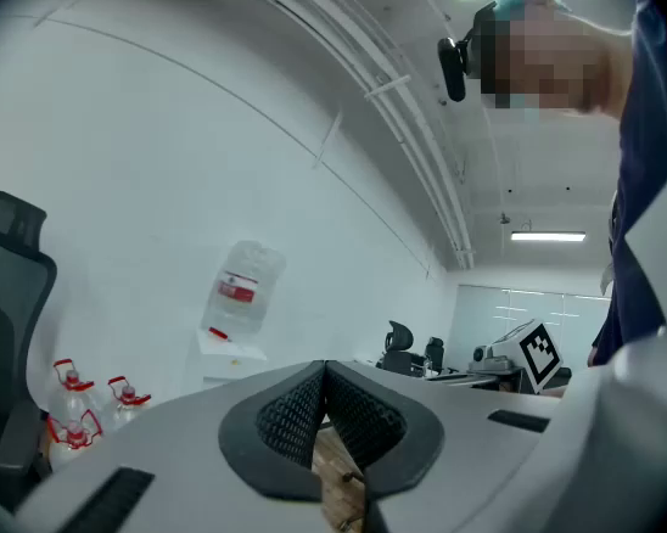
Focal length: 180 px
spatial distance the surface at (278, 194) to the surface at (314, 208): 0.28 m
nearest to cam (the surface at (392, 104)|the surface at (464, 163)): the surface at (392, 104)
the surface at (314, 208) z distance from camera: 1.24 m
farther object (the surface at (178, 228) | the surface at (343, 169)): the surface at (343, 169)
sensor-to-surface at (427, 127) distance: 1.27 m
viewer distance to the surface at (278, 194): 1.05 m
3D dist the surface at (464, 163) to the surface at (392, 104): 1.85 m
